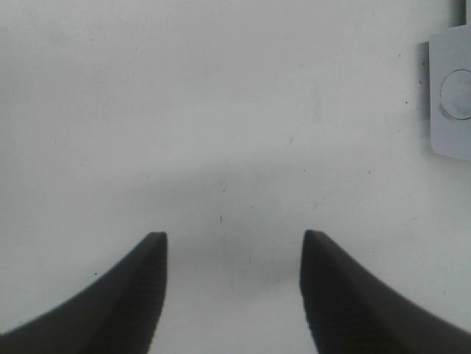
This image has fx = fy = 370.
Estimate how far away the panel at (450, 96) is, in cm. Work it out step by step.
Actual size ≈ 9.3 cm
Opposite edges: (450, 29), (450, 155)
Size in the image = 155 - 29 = 126 px
Depth = focal length × actual size / size in the image = 370 × 9.3 / 126 = 27.3 cm
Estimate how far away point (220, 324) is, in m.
0.30
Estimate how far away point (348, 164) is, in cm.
30.5
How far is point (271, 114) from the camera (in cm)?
28.0
